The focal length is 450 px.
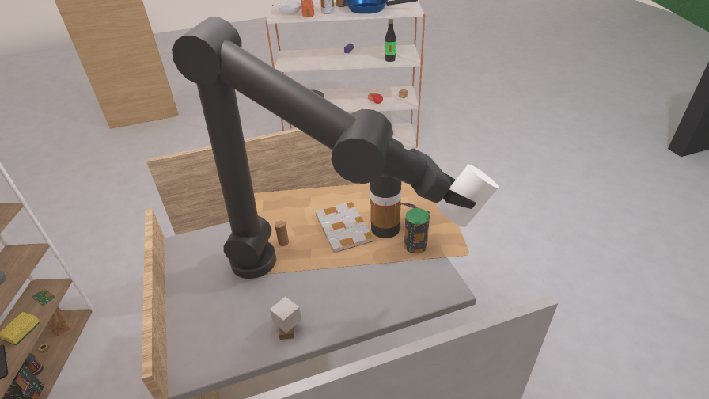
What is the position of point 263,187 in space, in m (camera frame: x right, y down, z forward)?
(-0.352, -0.047, 1.743)

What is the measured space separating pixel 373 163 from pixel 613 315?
5.352ft

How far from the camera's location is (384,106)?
281.7 cm

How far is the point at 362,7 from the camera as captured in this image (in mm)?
2441

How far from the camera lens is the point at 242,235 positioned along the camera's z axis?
1176 millimetres

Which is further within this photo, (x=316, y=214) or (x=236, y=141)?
(x=316, y=214)

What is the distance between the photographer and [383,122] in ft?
2.75

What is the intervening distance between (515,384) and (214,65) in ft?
3.07

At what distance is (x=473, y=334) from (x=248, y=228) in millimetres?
621

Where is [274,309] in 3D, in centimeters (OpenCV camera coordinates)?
(-19.1, 26.2, 107.7)

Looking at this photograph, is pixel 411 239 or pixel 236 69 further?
pixel 411 239

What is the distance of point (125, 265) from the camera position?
2.24 metres

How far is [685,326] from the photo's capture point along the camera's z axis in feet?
6.09

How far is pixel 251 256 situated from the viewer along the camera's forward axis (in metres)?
1.20

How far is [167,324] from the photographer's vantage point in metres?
1.14

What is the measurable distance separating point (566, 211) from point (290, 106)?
204.3cm

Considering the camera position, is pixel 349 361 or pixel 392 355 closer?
pixel 392 355
